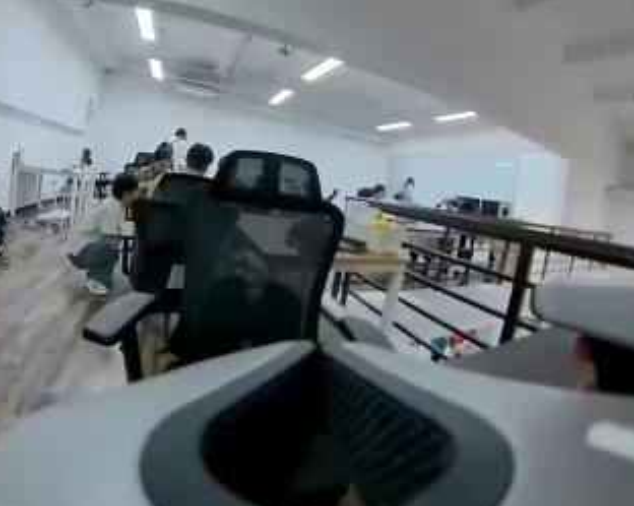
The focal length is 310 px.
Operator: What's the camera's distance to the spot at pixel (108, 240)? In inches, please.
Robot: 82.5
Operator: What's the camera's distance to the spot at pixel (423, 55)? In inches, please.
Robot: 93.4
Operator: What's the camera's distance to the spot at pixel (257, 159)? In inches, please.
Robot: 36.5
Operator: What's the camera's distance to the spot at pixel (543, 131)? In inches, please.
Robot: 138.0
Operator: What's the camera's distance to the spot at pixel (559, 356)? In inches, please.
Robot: 25.6
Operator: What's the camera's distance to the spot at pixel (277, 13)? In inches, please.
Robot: 69.5
